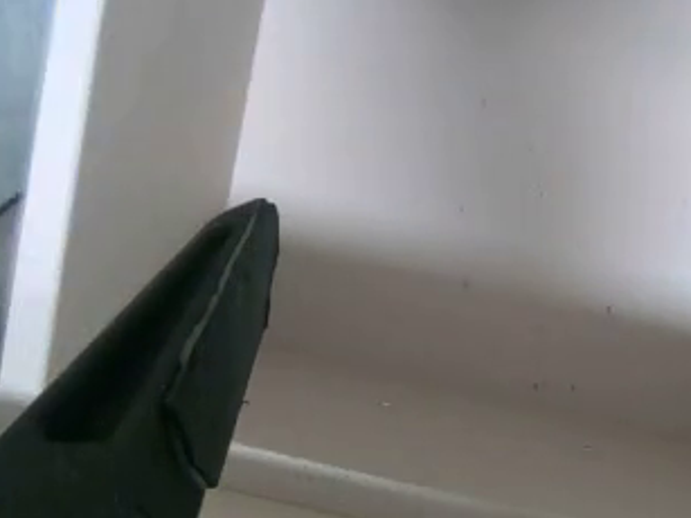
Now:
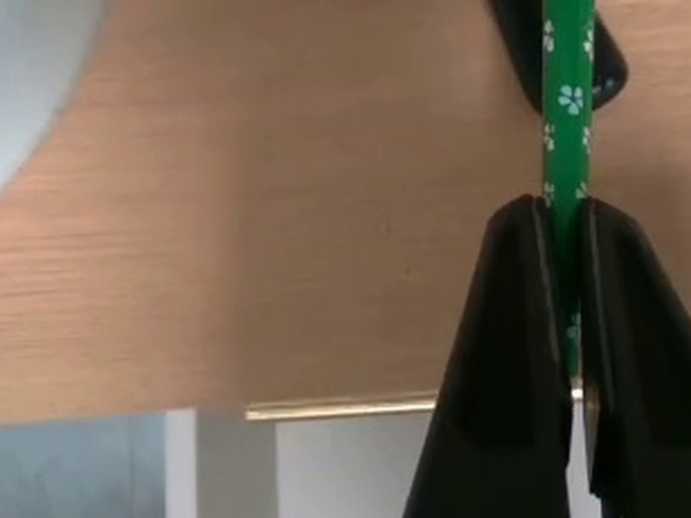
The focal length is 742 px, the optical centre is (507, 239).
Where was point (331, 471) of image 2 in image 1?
out of view
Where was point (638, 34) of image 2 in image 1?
out of view
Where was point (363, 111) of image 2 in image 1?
out of view
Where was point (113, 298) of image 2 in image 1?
out of view
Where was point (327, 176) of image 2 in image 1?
out of view
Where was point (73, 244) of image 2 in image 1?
out of view
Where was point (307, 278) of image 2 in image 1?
out of view
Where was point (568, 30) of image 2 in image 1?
out of view
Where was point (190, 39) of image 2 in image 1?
out of view
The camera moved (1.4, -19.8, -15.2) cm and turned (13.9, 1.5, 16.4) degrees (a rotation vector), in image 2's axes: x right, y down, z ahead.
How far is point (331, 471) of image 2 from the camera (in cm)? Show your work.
Same point in image 1: out of view, so can't triangulate
Estimated depth ≈ 56.0 cm
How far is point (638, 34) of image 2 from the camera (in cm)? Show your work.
Same point in image 1: out of view, so can't triangulate
Estimated depth ≈ 18.2 cm
